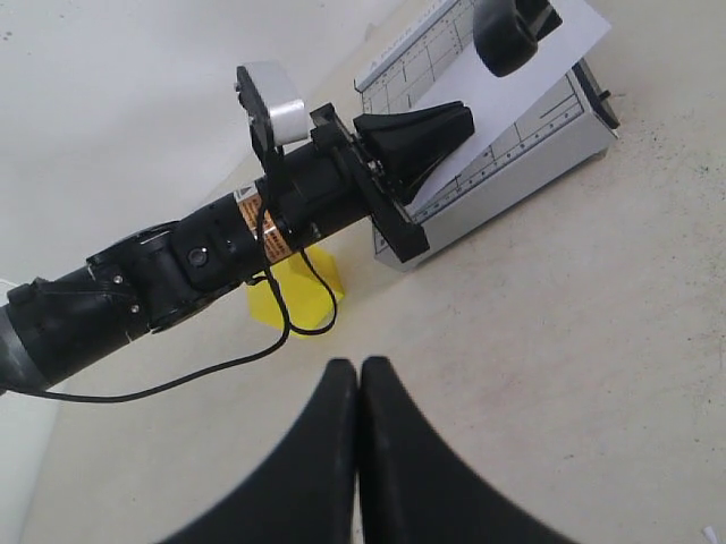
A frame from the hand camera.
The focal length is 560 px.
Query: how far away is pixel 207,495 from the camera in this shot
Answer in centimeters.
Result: 52.9 centimeters
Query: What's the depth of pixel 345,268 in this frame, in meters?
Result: 0.513 meters
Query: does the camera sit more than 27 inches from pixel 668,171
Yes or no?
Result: no
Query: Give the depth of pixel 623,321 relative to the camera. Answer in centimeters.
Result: 29.4 centimeters
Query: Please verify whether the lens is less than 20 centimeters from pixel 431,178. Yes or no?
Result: no
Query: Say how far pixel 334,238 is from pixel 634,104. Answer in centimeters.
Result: 29.1 centimeters
